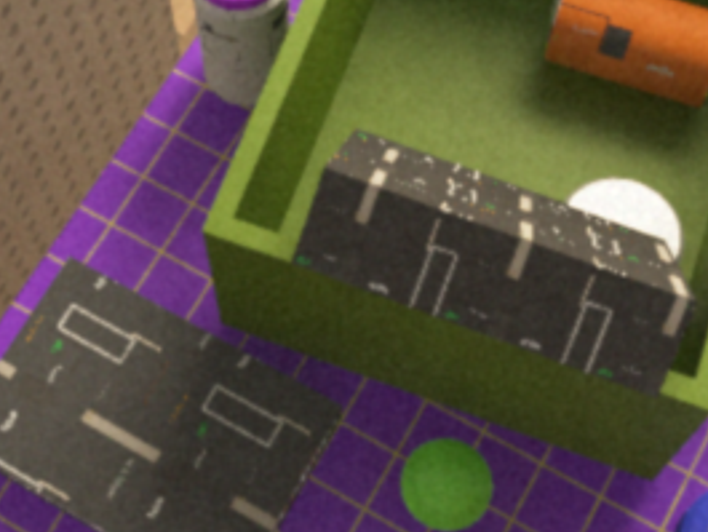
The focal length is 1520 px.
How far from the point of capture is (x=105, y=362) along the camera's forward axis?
993mm

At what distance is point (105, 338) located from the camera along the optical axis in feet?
3.28

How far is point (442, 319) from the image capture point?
0.87 meters

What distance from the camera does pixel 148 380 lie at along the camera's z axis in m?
0.99

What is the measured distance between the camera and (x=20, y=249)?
1.78 meters

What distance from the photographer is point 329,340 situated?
0.98 meters

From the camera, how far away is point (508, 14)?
3.675ft
